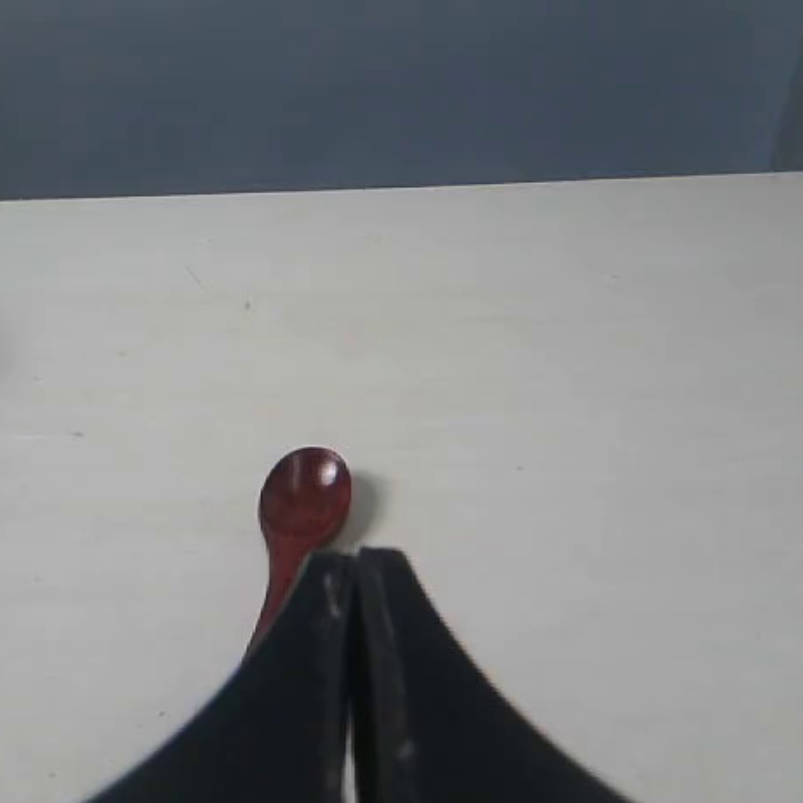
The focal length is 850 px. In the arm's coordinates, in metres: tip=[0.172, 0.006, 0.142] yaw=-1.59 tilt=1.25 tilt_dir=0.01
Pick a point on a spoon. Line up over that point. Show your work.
Spoon: at (306, 497)
Going straight down, the gripper lands: below the picture
Offset right in the picture ≈ -0.033 m
Offset up in the picture ≈ 0.177 m
Picture right, in the arm's axes = (cos(yaw), sin(yaw)) = (cos(-1.59), sin(-1.59)) = (-0.019, -1.000)
Picture up, in the arm's axes = (-sin(yaw), cos(yaw)) = (1.000, -0.019)
Move = offset right × picture right + offset up × picture up = -0.033 × (-0.019, -1.000) + 0.177 × (1.000, -0.019) = (0.178, 0.030) m
Goal = tip + move = (0.172, 0.006) + (0.178, 0.030) = (0.350, 0.036) m
Length of the move = √(0.178² + 0.030²) = 0.181 m
Lined up before moving (within 0.02 m)? 0.181 ≥ 0.02, so no
